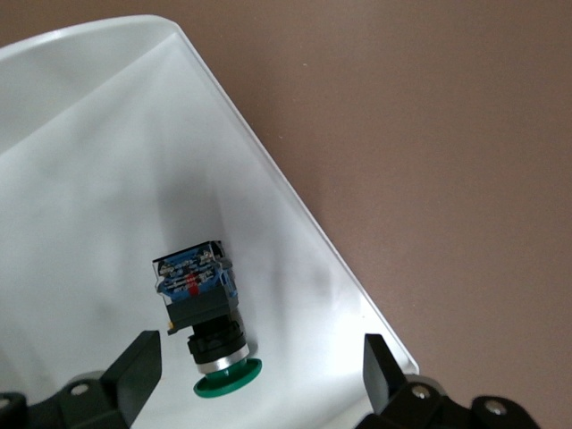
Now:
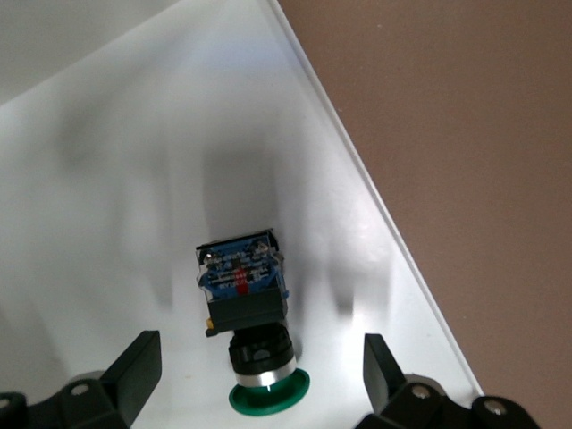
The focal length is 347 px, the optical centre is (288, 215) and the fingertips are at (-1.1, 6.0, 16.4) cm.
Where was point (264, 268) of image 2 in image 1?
[209, 271]
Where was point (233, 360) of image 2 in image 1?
[192, 352]
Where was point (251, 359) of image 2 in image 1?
[206, 349]
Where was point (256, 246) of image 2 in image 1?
[202, 254]
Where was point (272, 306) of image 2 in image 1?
[219, 301]
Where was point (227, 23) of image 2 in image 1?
[165, 80]
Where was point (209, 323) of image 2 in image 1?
[170, 323]
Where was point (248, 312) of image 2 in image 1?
[200, 309]
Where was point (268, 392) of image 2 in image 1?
[226, 376]
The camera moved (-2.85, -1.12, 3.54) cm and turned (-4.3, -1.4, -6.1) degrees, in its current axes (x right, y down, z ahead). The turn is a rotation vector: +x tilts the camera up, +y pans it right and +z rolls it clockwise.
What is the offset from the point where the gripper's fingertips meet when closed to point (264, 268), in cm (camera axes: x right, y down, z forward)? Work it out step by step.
Same point in image 1: (209, 271)
Lens distortion: small
Corrected for the turn = (209, 271) rotated by (4.3, 1.4, 6.1) degrees = (214, 236)
Parallax in x = 214 − 264 = -50 px
Pixels from centre = 214 − 288 = -74 px
Depth = (focal length × move right − pixels from centre × move ahead) / parallax = (347 × (-2.85) − (-74) × 3.54) / (-50) = (-988.95 − (-261.96)) / (-50) = -726.99 / (-50) = 14.5 cm
Right of the camera = (x − centre x) × depth / focal length = (264 − 288) × 14.5 / 347 = -1.0 cm
Down from the camera = (y − centre y) × depth / focal length = (268 − 215) × 14.5 / 347 = 2.2 cm
Offset = (right, down, depth) − fingertips = (-1.0, 2.2, 14.5) − (-1.1, 6.0, 16.4) = (0.1, -3.8, -1.9) cm
Would the fingertips close on that exact spot? no
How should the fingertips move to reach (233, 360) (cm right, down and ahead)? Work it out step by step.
Same point in image 1: (192, 352)
Lens distortion: small
Corrected for the turn = (192, 352) rotated by (4.3, 1.4, 6.1) degrees = (191, 312)
Parallax in y = 312 − 360 = -48 px
Pixels from centre = 312 − 215 = 97 px
Depth = (focal length × move down − pixels from centre × move ahead) / parallax = (347 × (-1.12) − 97 × 3.54) / (-48) = (-388.64 − 343.38) / (-48) = -732.02 / (-48) = 15.3 cm
Right of the camera = (x − centre x) × depth / focal length = (233 − 288) × 15.3 / 347 = -2.4 cm
Down from the camera = (y − centre y) × depth / focal length = (360 − 215) × 15.3 / 347 = 6.4 cm
Offset = (right, down, depth) − fingertips = (-2.4, 6.4, 15.3) − (-1.1, 6.0, 16.4) = (-1.3, 0.4, -1.1) cm
Would the fingertips close on that exact spot? yes
